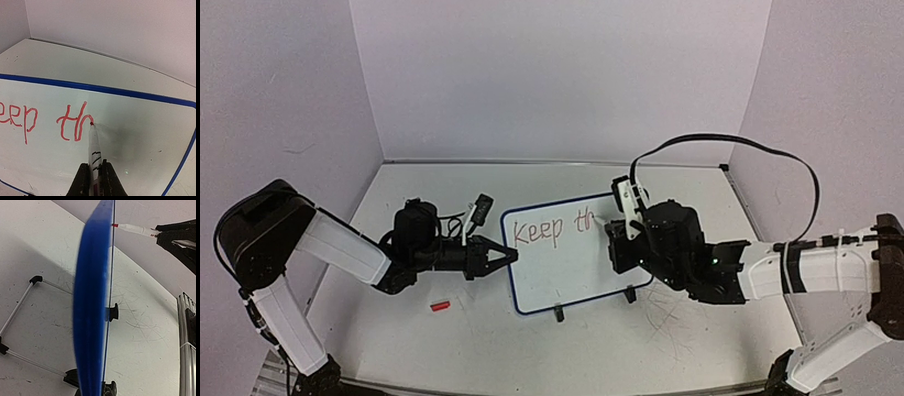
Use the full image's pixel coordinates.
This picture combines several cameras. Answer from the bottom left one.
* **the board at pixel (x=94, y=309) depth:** 0.043 m
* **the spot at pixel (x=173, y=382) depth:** 0.332 m
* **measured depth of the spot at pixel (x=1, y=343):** 0.203 m
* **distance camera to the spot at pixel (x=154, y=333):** 0.418 m
